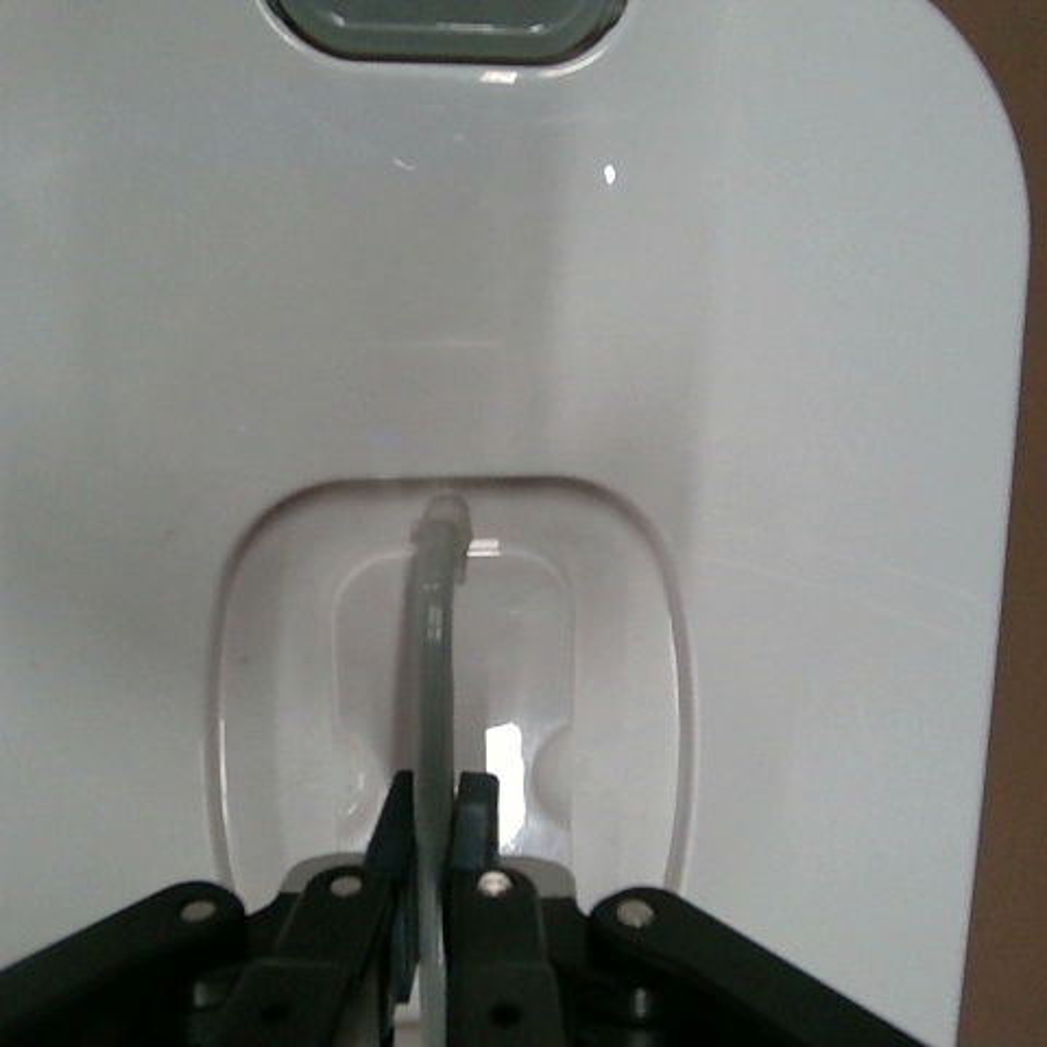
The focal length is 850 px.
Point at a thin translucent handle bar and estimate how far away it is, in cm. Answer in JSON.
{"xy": [441, 533], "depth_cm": 15.8}
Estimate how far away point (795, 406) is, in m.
0.162
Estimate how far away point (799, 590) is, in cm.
16.8
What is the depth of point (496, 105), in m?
0.145
